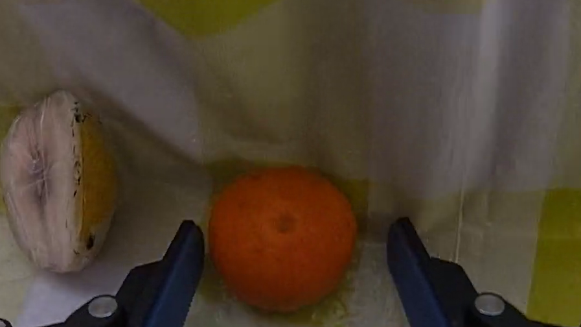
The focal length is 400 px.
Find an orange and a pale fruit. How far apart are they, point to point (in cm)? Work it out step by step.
Orange: pixel (283, 228), depth ≈ 10.8 cm
Pale fruit: pixel (56, 163), depth ≈ 12.0 cm
Offset across the image ≈ 8.0 cm
Depth offset = 12.0 − 10.8 = 1.2 cm
Straight-line distance = √(offset across the image² + depth offset²) = √(8.0² + 1.2²) = 8.1 cm
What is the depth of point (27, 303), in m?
0.122
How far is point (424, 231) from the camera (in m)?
0.121
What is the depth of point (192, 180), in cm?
13.3
